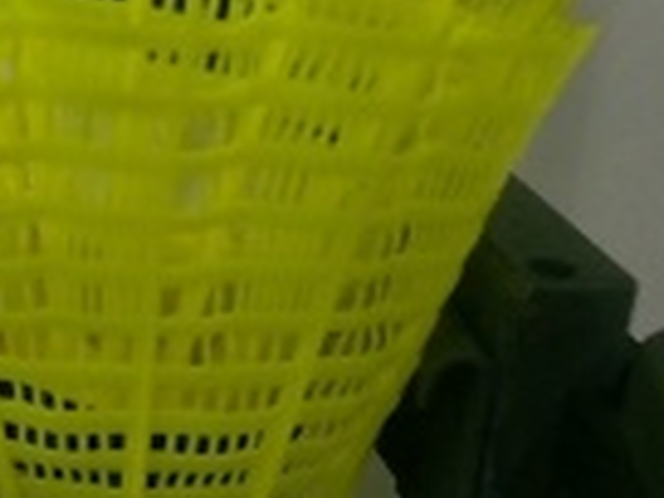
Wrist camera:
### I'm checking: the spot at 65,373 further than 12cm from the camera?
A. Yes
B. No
B

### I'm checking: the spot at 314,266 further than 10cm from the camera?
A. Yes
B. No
B

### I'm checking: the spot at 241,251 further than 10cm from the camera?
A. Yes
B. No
B

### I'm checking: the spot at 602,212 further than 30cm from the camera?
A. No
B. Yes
A

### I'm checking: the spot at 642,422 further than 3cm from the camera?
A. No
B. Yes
B

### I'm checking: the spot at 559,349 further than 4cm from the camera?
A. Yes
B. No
A

